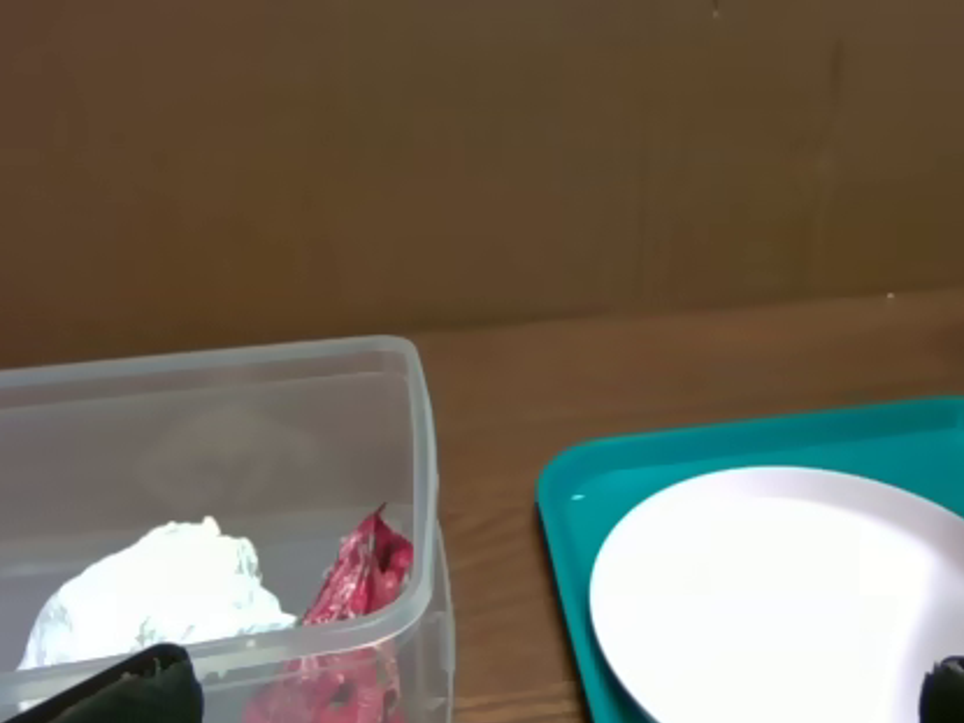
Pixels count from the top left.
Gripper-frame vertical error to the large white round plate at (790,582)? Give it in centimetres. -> down: 14.3 cm
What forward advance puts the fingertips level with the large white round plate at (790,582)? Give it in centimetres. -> about 20.3 cm
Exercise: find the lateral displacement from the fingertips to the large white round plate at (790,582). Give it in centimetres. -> right: 10.3 cm
